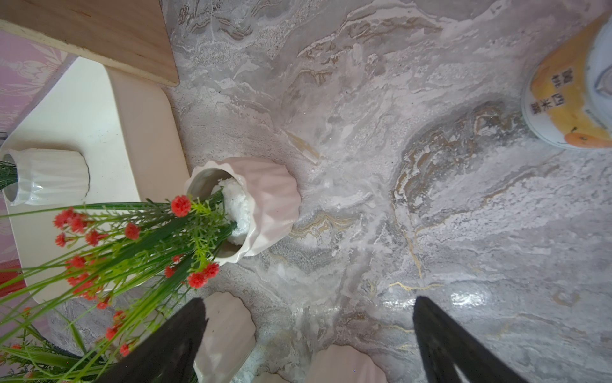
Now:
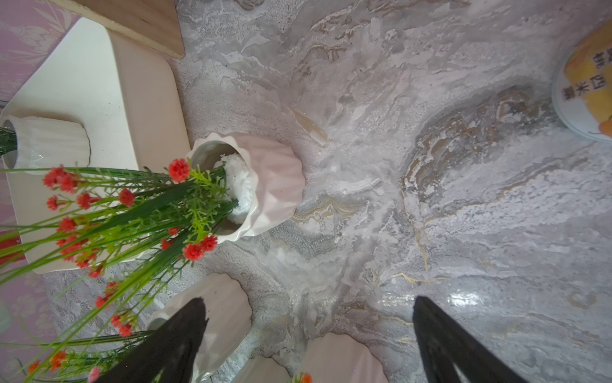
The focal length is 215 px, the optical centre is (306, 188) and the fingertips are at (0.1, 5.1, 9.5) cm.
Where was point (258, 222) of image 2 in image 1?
[257, 242]
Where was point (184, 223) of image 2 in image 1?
[187, 250]
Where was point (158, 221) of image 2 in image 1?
[162, 251]
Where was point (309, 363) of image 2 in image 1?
[314, 376]
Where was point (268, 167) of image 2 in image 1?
[264, 190]
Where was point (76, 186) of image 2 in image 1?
[85, 226]
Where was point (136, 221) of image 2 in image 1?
[142, 253]
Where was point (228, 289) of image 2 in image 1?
[231, 307]
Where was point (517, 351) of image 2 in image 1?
[511, 352]
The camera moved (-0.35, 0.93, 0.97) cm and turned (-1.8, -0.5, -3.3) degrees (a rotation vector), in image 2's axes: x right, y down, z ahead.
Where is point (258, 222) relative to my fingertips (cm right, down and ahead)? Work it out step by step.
In image 1: (257, 242)
Lens distortion: small, but non-square pixels can throw off triangulation
Depth ≈ 17.9 cm
Right of the camera = (x − centre x) × depth / focal length = (258 − 306) × 17.9 / 215 = -4.0 cm
Down from the camera = (y − centre y) × depth / focal length = (222 − 188) × 17.9 / 215 = 2.8 cm
From the fingertips = (right, down, depth) − fingertips = (-4.0, 2.8, 17.9) − (0.1, 5.1, 9.5) = (-4.1, -2.3, 8.4) cm
Between the fingers? no
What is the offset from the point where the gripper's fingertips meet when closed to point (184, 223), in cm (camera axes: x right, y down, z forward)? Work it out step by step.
In image 1: (187, 250)
Lens distortion: small, but non-square pixels can throw off triangulation
Depth ≈ 14.4 cm
Right of the camera = (x − centre x) × depth / focal length = (184 − 306) × 14.4 / 215 = -8.2 cm
Down from the camera = (y − centre y) × depth / focal length = (223 − 188) × 14.4 / 215 = 2.3 cm
From the fingertips = (right, down, depth) − fingertips = (-8.2, 2.3, 14.4) − (0.1, 5.1, 9.5) = (-8.3, -2.8, 4.9) cm
Between the fingers? no
